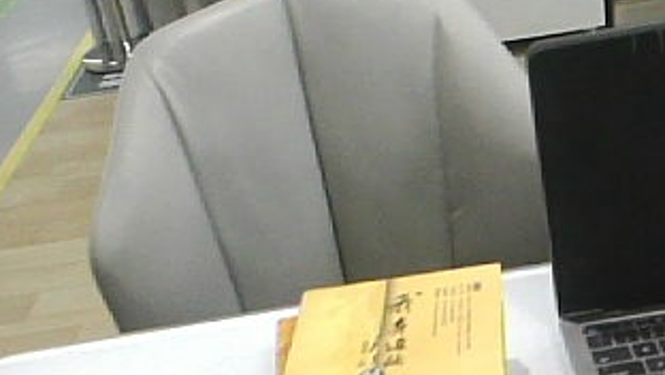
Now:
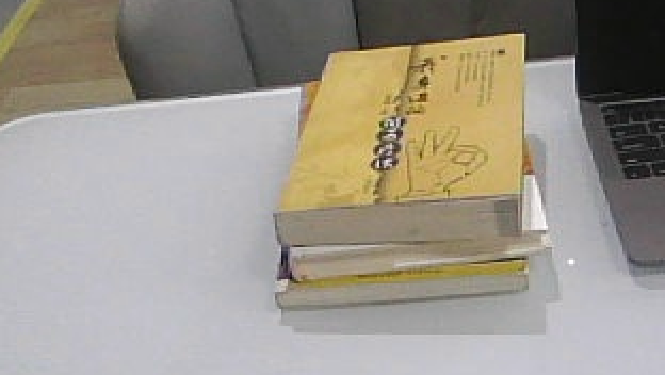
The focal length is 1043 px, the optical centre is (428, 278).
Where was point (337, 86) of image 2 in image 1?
[313, 331]
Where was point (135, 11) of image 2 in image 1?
[107, 234]
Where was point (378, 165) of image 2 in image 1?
out of view
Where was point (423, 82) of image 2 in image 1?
[399, 324]
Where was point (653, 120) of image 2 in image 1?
[636, 341]
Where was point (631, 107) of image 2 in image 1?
[613, 326]
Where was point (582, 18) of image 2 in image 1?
[556, 235]
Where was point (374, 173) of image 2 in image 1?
out of view
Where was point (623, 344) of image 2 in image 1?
out of view
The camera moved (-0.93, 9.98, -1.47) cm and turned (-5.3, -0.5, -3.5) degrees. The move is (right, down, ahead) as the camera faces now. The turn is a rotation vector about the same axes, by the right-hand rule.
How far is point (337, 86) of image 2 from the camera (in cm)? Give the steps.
Match in image 1: (313, 331)
Lens distortion: small
With the camera's turn undone = (313, 331) rotated by (5.3, 0.5, 3.5) degrees = (322, 228)
Shift in y = 228 − 86 = 142 px
Pixels from centre = 228 − 278 = -50 px
Depth = (focal length × move down − pixels from centre × move ahead) / shift = (1043 × 9.98 − (-50) × (-1.47)) / 142 = (10409.14 − 73.5) / 142 = 10335.64 / 142 = 72.8 cm
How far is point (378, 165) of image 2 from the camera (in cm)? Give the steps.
Match in image 1: out of view, so can't triangulate
Depth by eye ≈ 63.9 cm
